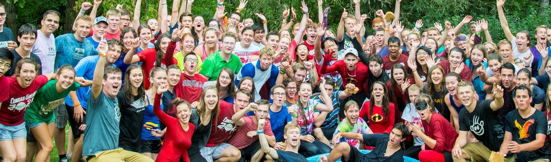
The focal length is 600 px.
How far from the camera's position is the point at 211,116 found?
22.8 feet

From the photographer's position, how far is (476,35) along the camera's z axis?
9.59 metres

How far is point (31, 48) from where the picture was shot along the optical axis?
6348mm

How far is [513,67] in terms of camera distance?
686cm

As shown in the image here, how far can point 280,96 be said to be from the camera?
736 centimetres

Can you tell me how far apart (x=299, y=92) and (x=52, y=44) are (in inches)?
119

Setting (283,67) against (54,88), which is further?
(283,67)

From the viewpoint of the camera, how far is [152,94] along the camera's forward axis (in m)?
6.89

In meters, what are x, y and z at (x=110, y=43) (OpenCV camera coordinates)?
(-1.90, -0.43, 6.91)

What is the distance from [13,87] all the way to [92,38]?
192 cm

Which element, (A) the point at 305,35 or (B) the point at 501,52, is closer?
(B) the point at 501,52

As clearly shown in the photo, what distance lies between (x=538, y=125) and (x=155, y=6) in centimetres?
977

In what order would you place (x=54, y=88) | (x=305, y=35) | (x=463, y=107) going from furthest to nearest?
(x=305, y=35)
(x=463, y=107)
(x=54, y=88)

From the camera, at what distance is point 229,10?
19.5 m

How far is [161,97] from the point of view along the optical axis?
21.4 feet

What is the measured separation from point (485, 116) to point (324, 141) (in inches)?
82.8

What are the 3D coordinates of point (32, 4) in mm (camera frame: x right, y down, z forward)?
(-7303, -2302, 18103)

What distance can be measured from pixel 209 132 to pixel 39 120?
74.1 inches

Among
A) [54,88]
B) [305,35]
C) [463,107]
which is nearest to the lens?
[54,88]

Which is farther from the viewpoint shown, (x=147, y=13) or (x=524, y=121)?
(x=147, y=13)

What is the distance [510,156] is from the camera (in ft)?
20.8

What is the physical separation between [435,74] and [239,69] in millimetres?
2558

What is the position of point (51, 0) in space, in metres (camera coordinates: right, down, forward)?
(-6.86, -2.47, 18.48)
